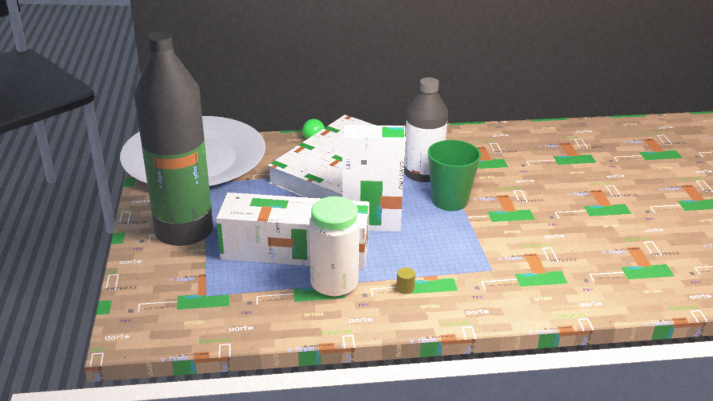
- measured distance the ball located at (312, 128) to the cup located at (452, 178): 0.31 metres
- point (130, 283) or the ball located at (312, 128) farther away: The ball located at (312, 128)
- the box located at (375, 172) → the jar located at (334, 246) length: 0.17 metres
- farther from lens, the cup located at (452, 178) or point (345, 234): The cup located at (452, 178)
